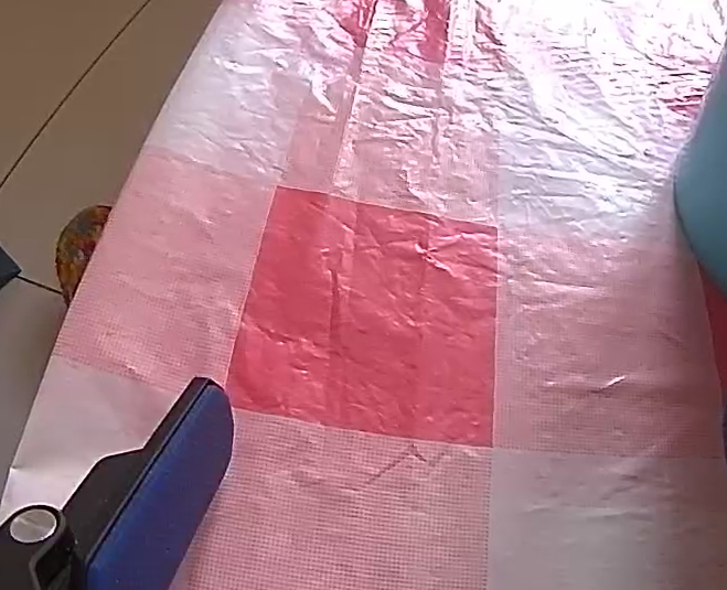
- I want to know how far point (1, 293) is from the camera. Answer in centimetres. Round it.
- 63 cm
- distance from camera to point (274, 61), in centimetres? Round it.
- 18 cm
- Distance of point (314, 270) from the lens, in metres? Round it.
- 0.15 m
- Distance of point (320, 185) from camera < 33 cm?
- Yes
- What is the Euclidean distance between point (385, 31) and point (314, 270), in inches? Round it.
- 4 in
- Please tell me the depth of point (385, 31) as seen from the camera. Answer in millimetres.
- 198 mm
